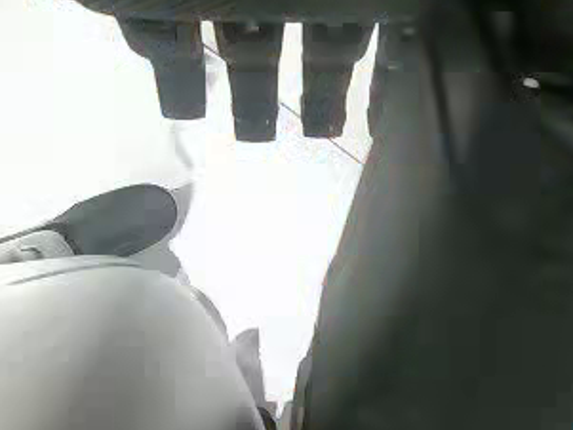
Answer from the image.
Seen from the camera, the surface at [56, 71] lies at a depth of 60.2 centimetres.
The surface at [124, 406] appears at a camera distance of 12.8 centimetres.
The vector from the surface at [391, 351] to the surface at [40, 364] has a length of 10.0 centimetres.
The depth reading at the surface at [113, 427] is 12.2 centimetres.
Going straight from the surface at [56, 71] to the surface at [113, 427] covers 55.3 centimetres.
